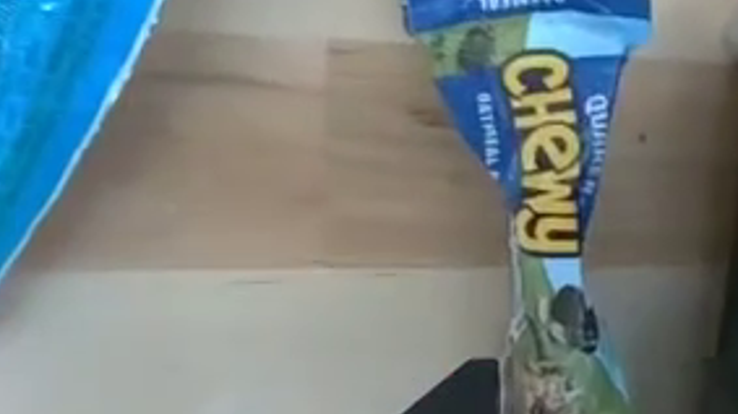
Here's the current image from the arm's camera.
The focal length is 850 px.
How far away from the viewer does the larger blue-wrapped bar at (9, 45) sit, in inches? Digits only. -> 5.3
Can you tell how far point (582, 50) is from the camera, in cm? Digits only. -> 13.9
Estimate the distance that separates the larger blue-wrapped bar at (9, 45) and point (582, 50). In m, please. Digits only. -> 0.087
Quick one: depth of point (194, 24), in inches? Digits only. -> 6.5
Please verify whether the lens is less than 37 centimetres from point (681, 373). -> Yes.
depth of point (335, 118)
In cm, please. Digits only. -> 17.1
